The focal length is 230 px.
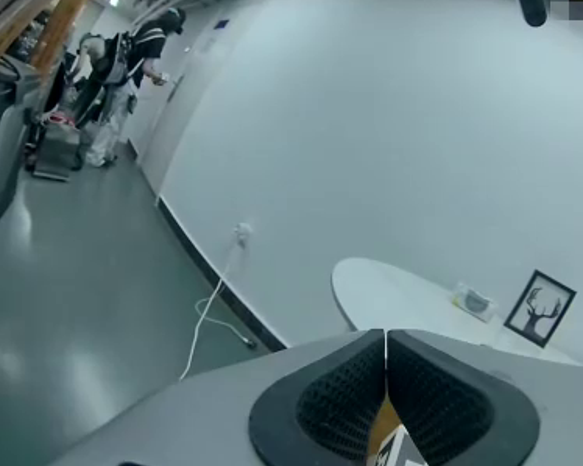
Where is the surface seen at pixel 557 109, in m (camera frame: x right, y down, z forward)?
(0.936, -0.470, 0.426)

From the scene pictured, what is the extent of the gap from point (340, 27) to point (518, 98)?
1082 millimetres

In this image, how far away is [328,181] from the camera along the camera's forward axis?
1.04 metres

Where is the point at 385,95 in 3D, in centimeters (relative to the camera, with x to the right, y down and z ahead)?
(38.2, -62.0, 88.9)

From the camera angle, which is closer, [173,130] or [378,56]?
[378,56]

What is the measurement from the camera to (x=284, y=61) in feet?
4.36

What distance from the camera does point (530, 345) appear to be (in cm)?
41.5

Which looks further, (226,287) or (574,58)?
(226,287)

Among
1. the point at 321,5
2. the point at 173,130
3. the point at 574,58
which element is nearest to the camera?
the point at 574,58

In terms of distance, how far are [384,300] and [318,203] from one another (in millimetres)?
705

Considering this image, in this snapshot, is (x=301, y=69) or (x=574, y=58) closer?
(x=574, y=58)

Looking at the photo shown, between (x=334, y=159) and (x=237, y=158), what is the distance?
0.69 meters

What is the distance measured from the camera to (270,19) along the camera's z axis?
60.15 inches

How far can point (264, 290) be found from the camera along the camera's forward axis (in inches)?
48.85

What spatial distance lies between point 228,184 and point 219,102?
0.73 metres

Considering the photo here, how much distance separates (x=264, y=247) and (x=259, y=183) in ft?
1.13

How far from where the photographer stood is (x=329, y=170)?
104.0cm

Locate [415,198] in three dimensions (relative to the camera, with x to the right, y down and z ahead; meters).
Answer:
(0.456, -0.128, 0.789)

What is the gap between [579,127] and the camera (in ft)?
1.22

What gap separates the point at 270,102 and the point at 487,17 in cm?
126.7

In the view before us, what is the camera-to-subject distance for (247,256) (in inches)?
52.45

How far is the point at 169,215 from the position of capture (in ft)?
6.36

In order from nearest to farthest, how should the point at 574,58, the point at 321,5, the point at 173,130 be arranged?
the point at 574,58 → the point at 321,5 → the point at 173,130
